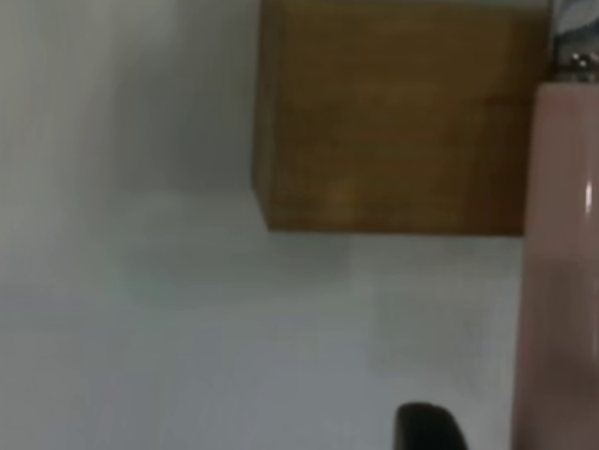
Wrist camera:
The pink spoon at column 565, row 316 sits 11.6cm from the camera.
The vector from the pink spoon at column 565, row 316 to point column 23, row 40 has a length of 9.2cm.
Measured from the camera, point column 83, row 267 is 15.2cm away.
Measured point to point, point column 261, row 52 and point column 199, row 86 are 1.2cm apart.
From the viewpoint, point column 23, row 40 is farther than point column 542, row 364 by approximately 2.4cm.
The real-world distance between point column 542, row 364 and point column 172, row 62 is approximately 7.5cm.
